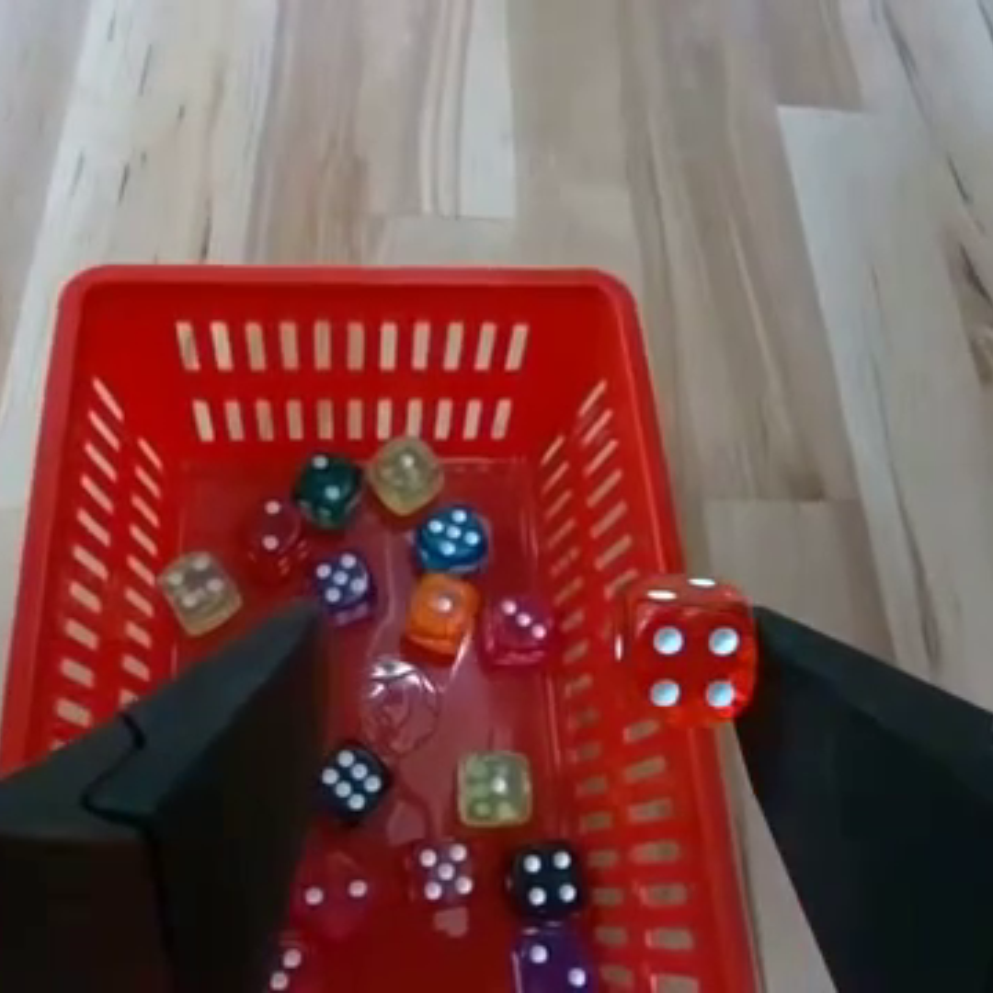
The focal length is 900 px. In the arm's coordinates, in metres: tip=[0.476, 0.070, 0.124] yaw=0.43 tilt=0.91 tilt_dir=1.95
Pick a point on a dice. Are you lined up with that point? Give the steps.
Dice: at (690, 649)
Spot straight below the gripper: (471, 823)
Gap right in the image ~ 0.016 m
Gap up in the image ~ -0.004 m
Image right, in the arm's axes = (cos(yaw), sin(yaw)) = (cos(0.43), sin(0.43)) = (0.909, 0.417)
Image up, in the arm's axes = (-sin(yaw), cos(yaw)) = (-0.417, 0.909)
Move = gap right * image right + gap up * image up = 0.016 * (0.909, 0.417) + (-0.004) * (-0.417, 0.909) = (0.016, 0.003) m
New position = tip + move = (0.476, 0.070) + (0.016, 0.003) = (0.492, 0.073) m
Length of the move = sqrt(0.016**2 + 0.003**2) = 0.016 m
Lined up (within 0.02 m)? 0.016 < 0.02, so yes
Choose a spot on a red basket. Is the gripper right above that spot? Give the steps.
Red basket: at (362, 415)
Spot straight below the gripper: (471, 823)
Gap right in the image ~ -0.027 m
Gap up in the image ~ 0.088 m
Image right, in the arm's axes = (cos(yaw), sin(yaw)) = (cos(0.43), sin(0.43)) = (0.909, 0.417)
Image up, in the arm's axes = (-sin(yaw), cos(yaw)) = (-0.417, 0.909)
Move = gap right * image right + gap up * image up = -0.027 * (0.909, 0.417) + 0.088 * (-0.417, 0.909) = (-0.061, 0.069) m
New position = tip + move = (0.476, 0.070) + (-0.061, 0.069) = (0.415, 0.139) m
Length of the move = sqrt((-0.061)**2 + 0.069**2) = 0.092 m
Lined up (within 0.02 m)? 0.092 >= 0.02, so no
